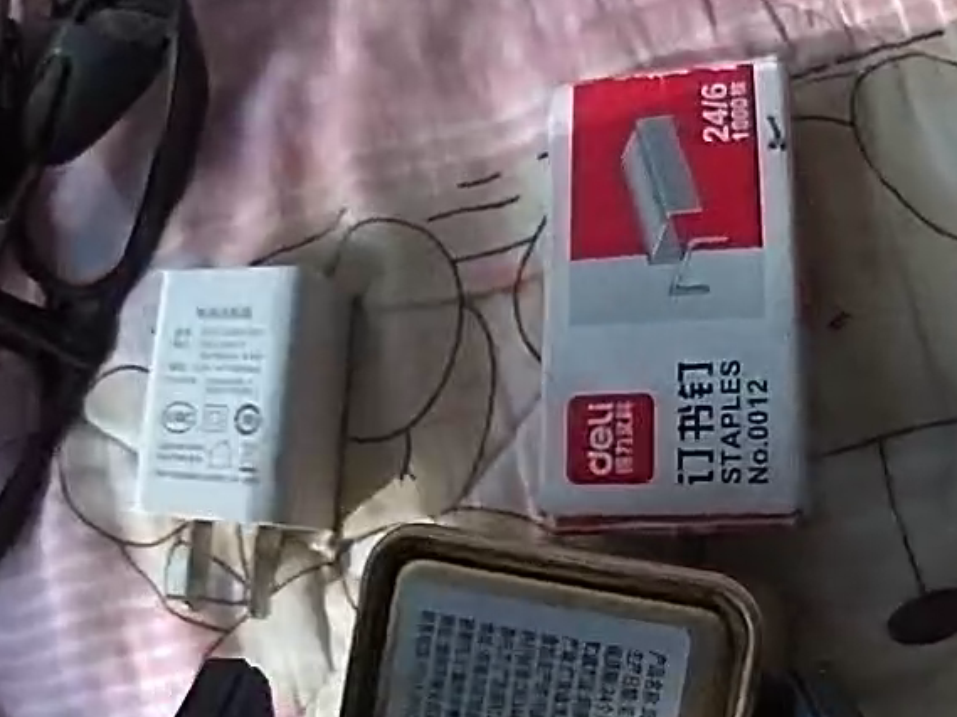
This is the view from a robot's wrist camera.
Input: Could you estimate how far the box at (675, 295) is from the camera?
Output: 5.8 in
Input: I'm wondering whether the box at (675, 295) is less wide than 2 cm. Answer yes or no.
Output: no
